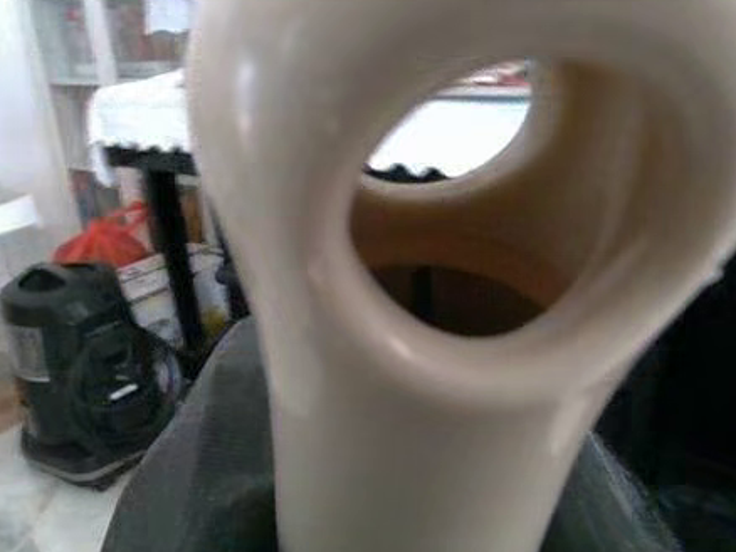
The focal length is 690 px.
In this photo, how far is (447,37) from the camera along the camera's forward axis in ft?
0.17

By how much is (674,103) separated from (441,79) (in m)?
0.02

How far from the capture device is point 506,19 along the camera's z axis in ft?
0.17

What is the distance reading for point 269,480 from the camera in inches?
2.32

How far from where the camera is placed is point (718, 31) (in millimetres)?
52

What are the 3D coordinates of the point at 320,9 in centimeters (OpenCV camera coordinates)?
(-0.4, -1.9, 5.0)

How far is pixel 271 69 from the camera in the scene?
52 millimetres

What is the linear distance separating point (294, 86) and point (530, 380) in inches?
1.20

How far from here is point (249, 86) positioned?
5.3 cm

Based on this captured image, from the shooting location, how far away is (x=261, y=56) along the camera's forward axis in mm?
52

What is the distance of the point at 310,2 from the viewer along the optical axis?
0.05 metres

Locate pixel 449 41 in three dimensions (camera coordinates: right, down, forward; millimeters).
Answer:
(6, -17, 52)

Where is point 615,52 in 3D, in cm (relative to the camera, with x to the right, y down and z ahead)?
(1.9, -1.7, 5.4)

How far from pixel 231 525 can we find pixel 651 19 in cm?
5.1

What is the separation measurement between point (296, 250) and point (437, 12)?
0.069 feet

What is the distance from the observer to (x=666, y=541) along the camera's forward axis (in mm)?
62
